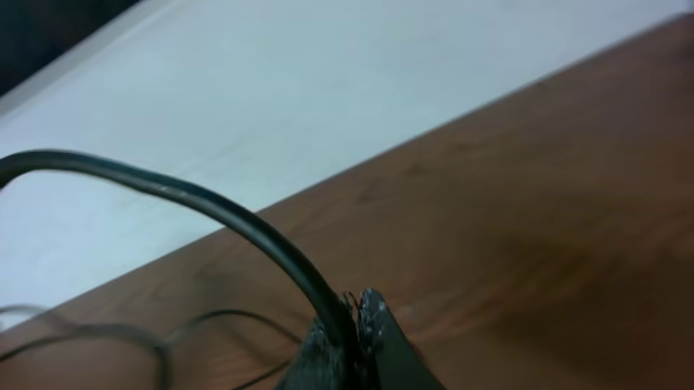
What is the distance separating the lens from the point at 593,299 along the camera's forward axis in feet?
1.071

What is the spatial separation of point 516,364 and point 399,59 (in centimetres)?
42.3

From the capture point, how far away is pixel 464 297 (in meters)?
0.386

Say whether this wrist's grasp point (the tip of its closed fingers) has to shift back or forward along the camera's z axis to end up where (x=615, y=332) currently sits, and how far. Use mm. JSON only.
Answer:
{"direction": "forward", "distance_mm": 208}

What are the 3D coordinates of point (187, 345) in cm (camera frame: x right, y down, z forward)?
(-23.7, 22.9, 52.8)

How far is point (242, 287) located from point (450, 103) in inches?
17.84

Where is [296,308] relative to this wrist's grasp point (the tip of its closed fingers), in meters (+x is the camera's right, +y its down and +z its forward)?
(-0.065, 0.122, 0.387)

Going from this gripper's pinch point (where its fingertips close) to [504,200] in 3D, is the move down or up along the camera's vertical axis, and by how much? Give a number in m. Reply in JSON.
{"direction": "up", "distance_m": 0.025}

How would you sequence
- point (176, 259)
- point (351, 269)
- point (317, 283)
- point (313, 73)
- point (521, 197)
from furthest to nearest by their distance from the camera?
point (176, 259)
point (313, 73)
point (351, 269)
point (521, 197)
point (317, 283)

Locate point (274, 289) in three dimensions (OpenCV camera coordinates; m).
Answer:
(-0.103, 0.144, 0.525)

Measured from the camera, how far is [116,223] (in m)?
0.693

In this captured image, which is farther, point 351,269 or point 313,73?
point 313,73

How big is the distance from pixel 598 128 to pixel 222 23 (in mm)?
525

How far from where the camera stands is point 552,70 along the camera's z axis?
557 millimetres

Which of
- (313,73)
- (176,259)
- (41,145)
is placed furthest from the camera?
(176,259)

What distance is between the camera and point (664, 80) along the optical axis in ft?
1.522

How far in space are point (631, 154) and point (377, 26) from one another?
1.179ft

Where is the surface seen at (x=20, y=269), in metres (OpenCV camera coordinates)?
(-0.699, 0.164, 0.753)

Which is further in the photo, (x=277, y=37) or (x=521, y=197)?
(x=277, y=37)

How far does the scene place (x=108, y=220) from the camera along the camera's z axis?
2.249 ft

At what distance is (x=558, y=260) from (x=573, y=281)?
0.086ft

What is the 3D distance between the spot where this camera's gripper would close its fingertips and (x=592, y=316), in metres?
0.327

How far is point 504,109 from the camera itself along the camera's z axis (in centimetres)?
56.8

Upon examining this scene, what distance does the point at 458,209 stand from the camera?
1.555 feet

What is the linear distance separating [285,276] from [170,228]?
1.049 feet

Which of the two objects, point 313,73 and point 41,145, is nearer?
point 313,73

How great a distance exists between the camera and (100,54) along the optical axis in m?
0.501
